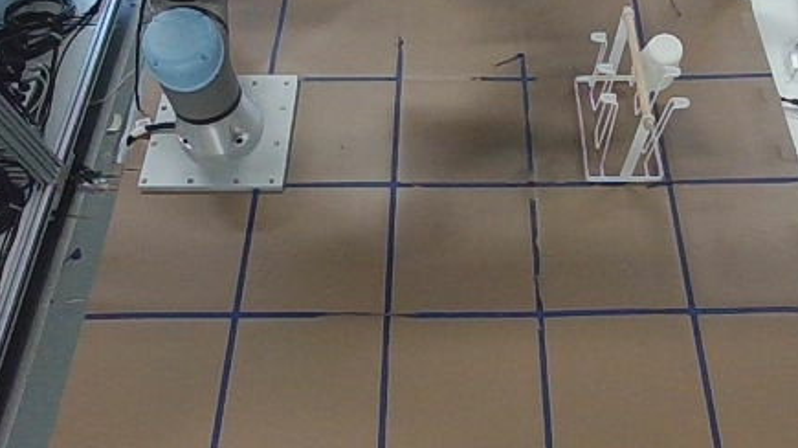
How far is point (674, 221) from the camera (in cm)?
114.0
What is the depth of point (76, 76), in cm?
216.8
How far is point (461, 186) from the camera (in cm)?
118.0
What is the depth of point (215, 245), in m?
1.124
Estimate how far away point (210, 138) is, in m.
1.160
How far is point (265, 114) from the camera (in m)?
1.217
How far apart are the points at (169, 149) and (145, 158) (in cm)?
4.5
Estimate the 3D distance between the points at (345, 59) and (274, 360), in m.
0.607
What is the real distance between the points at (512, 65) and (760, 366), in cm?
69.0
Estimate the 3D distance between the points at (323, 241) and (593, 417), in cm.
50.9
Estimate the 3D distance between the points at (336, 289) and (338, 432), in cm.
22.5
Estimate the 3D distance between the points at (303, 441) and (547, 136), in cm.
65.6
